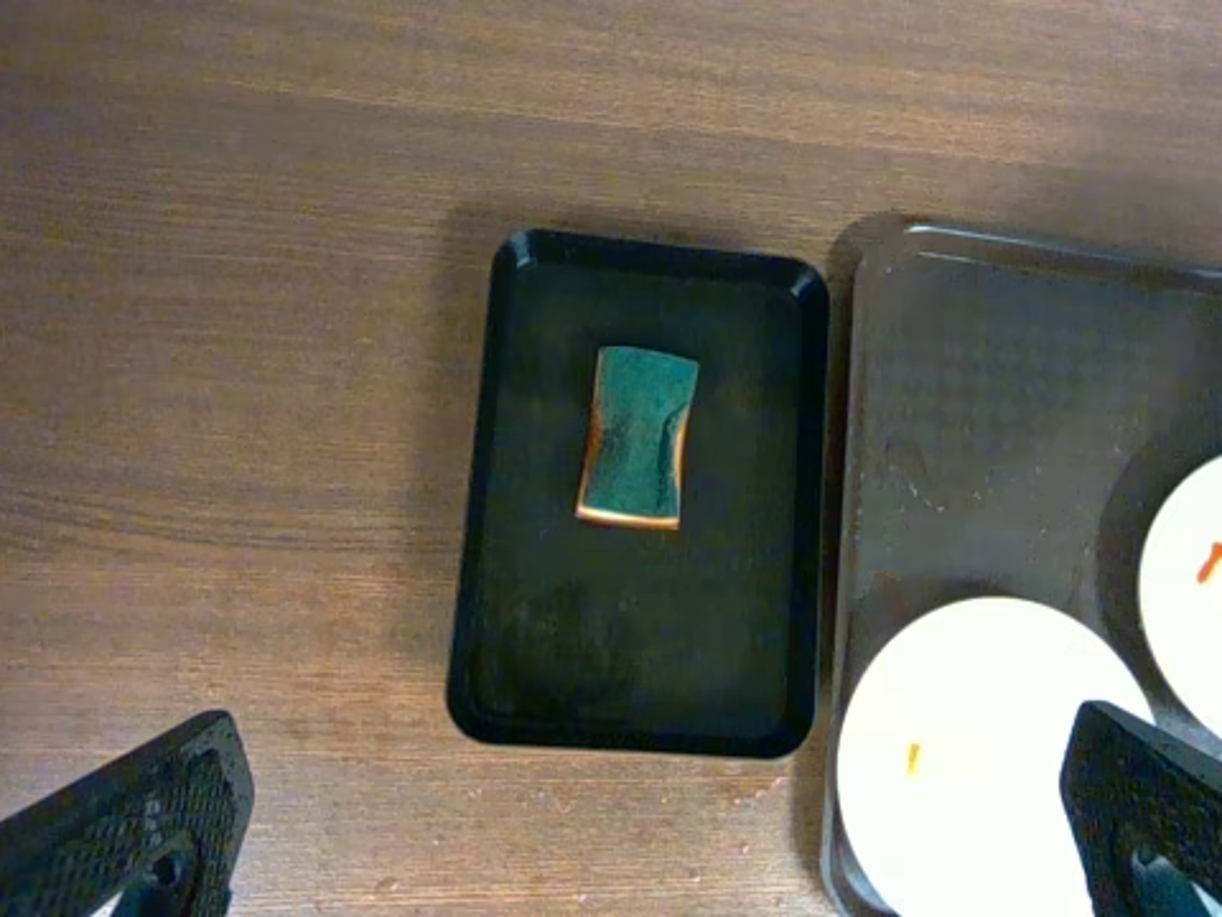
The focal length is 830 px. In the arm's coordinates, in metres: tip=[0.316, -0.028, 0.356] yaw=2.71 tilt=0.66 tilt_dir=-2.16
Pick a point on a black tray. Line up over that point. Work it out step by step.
Black tray: pixel (635, 645)
Spot straight below the gripper: (583, 648)
Gap right in the image ≈ 0.028 m
Gap up in the image ≈ 0.002 m
Image right, in the arm's axes = (cos(yaw), sin(yaw)) = (cos(2.71), sin(2.71)) = (-0.908, 0.418)
Image up, in the arm's axes = (-sin(yaw), cos(yaw)) = (-0.418, -0.908)
Move = gap right × image right + gap up × image up = 0.028 × (-0.908, 0.418) + 0.002 × (-0.418, -0.908) = (-0.026, 0.010) m
New position = tip + move = (0.316, -0.028) + (-0.026, 0.010) = (0.290, -0.018) m
Distance to move = √((-0.026)² + 0.010²) = 0.028 m
Lined up before moving (within 0.02 m)? 0.028 ≥ 0.02, so no
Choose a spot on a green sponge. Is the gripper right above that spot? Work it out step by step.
Green sponge: pixel (645, 378)
Spot straight below the gripper: (583, 648)
Gap right in the image ≈ 0.029 m
Gap up in the image ≈ 0.145 m
Image right, in the arm's axes = (cos(yaw), sin(yaw)) = (cos(2.71), sin(2.71)) = (-0.908, 0.418)
Image up, in the arm's axes = (-sin(yaw), cos(yaw)) = (-0.418, -0.908)
Move = gap right × image right + gap up × image up = 0.029 × (-0.908, 0.418) + 0.145 × (-0.418, -0.908) = (-0.087, -0.120) m
New position = tip + move = (0.316, -0.028) + (-0.087, -0.120) = (0.229, -0.148) m
Distance to move = √((-0.087)² + (-0.120)²) = 0.148 m
Lined up (within 0.02 m)? 0.148 ≥ 0.02, so no
